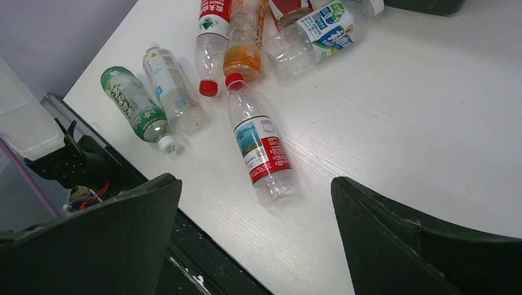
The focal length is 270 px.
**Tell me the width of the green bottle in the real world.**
0.056 metres

